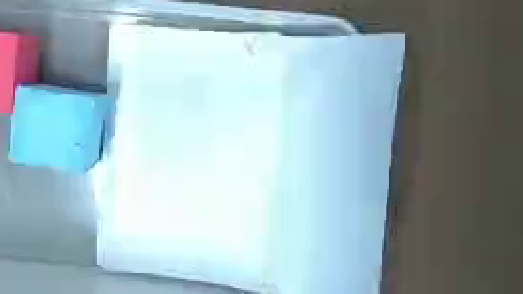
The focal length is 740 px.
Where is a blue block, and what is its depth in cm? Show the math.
Pixel: (56, 121)
Opposite edges: (11, 121), (102, 134)
Size in the image = √((102 - 11)² + (134 - 121)²) = 92 px
Real size ≈ 7.0 cm
Depth = focal length × real size / size in the image = 740 × 7.0 / 92 = 56.3 cm
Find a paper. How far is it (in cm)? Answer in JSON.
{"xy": [251, 144], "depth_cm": 63.0}
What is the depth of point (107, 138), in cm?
63.1
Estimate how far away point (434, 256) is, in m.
0.65
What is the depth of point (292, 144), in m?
0.62
